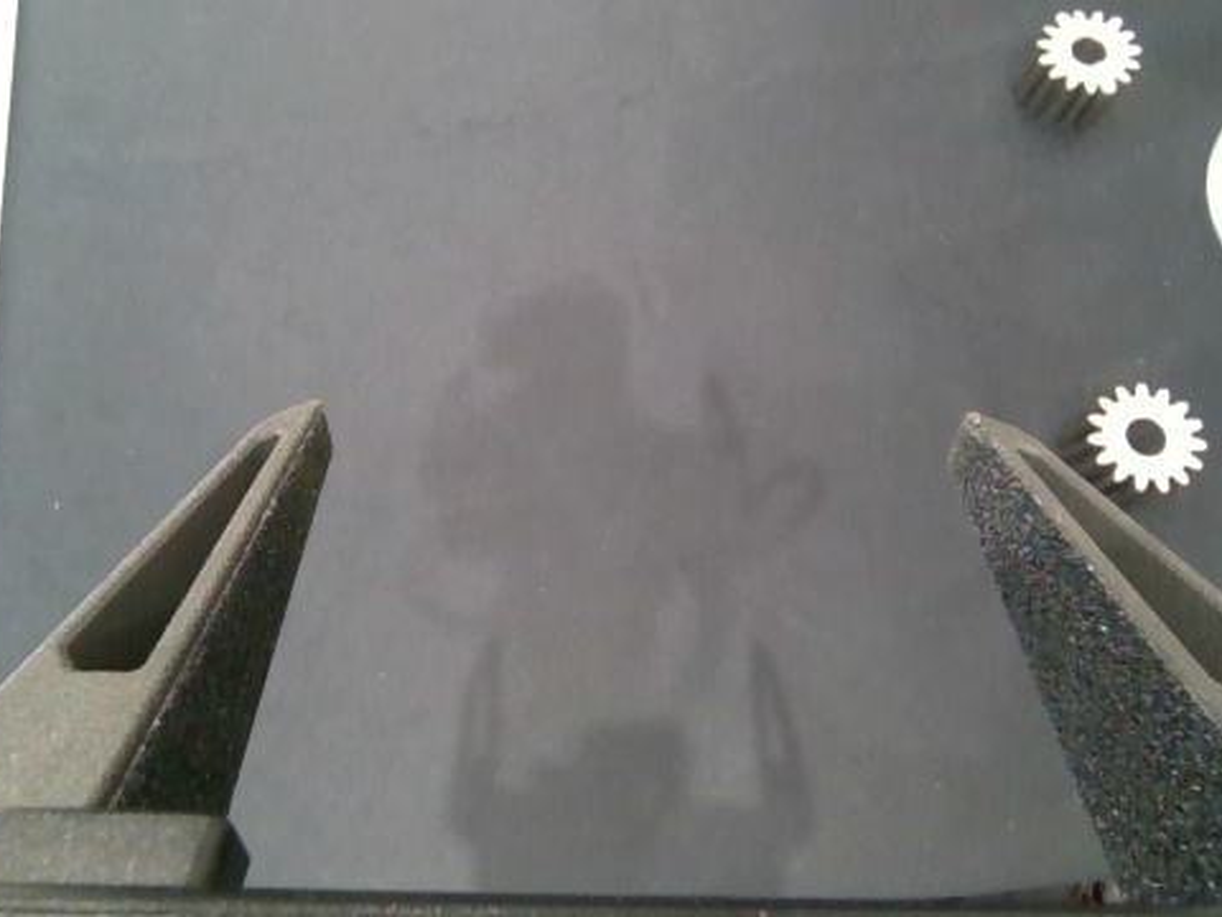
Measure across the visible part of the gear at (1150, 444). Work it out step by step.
Real size ~ 3.9 cm
Opposite edges: (1123, 389), (1170, 484)
Apparent size = sqrt((1170 - 1123)**2 + (484 - 389)**2) = 106 px
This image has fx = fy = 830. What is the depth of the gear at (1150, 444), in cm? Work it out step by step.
Distance = focal length * real size / apparent size = 830 * 3.9 / 106 = 30.5 cm
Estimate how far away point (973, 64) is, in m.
0.376
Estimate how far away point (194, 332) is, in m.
0.364
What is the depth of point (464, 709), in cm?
31.8
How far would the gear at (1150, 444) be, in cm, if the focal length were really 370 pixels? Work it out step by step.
Distance = focal length * real size / apparent size = 370 * 3.9 / 106 = 13.6 cm
